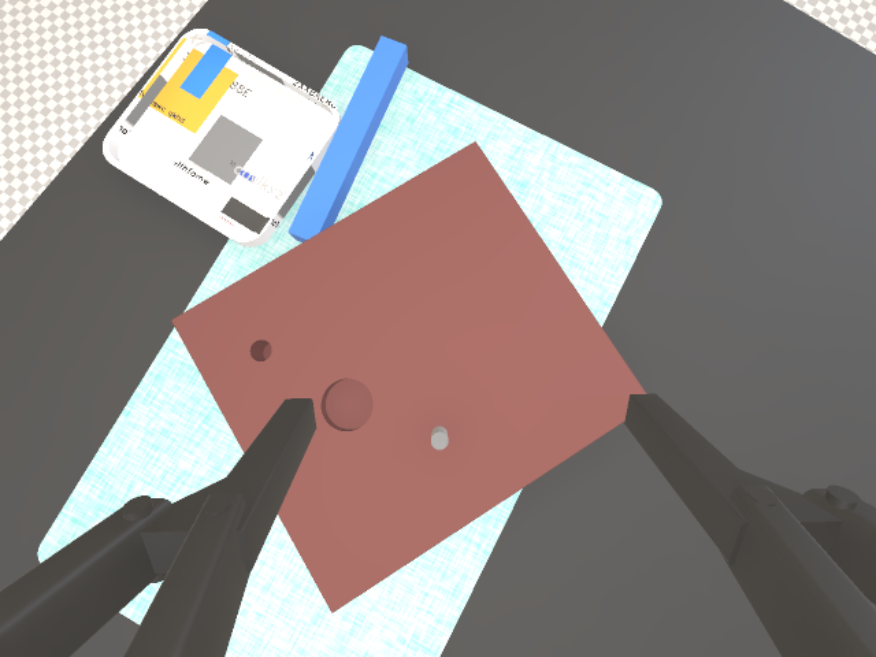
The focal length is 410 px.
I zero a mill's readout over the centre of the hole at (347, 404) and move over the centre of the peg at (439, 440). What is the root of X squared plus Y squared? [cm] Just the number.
5
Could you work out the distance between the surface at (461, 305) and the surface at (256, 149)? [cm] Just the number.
19
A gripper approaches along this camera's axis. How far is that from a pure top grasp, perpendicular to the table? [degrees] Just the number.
7
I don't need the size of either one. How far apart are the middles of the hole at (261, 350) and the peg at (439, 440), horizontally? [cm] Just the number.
11
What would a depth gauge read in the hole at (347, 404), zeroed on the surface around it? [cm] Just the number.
1
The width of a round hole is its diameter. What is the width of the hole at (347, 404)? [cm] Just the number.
3
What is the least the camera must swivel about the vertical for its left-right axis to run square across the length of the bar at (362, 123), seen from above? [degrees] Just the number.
23
